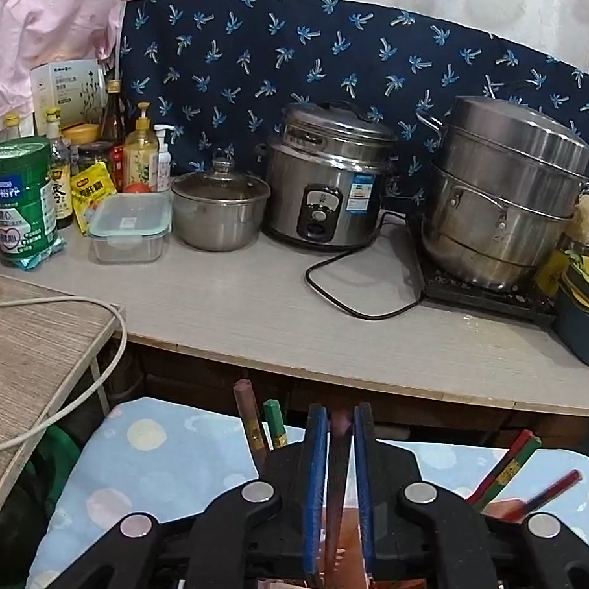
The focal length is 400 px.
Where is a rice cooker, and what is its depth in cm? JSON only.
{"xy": [330, 160], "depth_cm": 65.9}
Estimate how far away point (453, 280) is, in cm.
69.8
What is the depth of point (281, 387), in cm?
56.3
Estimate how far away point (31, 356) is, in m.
0.364
